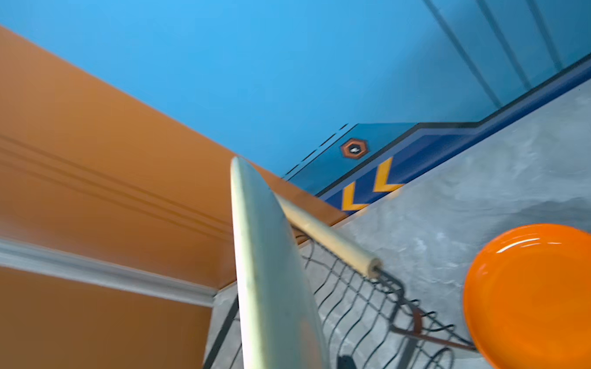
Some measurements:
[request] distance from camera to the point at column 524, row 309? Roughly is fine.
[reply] 28 cm
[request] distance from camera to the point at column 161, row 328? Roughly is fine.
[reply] 88 cm
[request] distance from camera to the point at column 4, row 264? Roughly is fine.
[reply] 75 cm
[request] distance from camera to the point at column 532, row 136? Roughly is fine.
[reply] 35 cm
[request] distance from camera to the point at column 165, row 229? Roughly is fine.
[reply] 70 cm
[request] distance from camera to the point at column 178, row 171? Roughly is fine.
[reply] 54 cm
